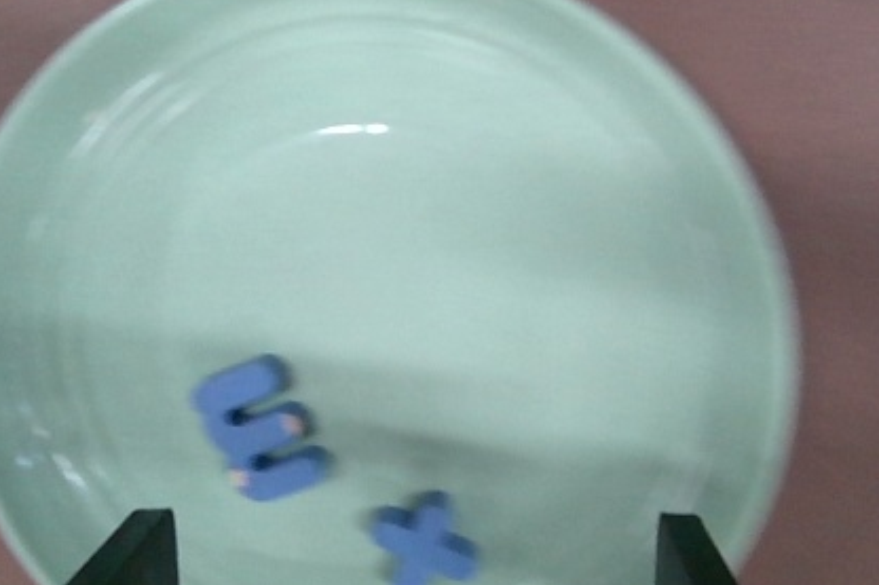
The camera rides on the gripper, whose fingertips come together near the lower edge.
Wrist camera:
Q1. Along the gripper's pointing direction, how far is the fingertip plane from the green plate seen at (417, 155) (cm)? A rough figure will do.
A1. 4 cm

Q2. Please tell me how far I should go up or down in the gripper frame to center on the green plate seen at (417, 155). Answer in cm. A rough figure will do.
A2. up: 8 cm

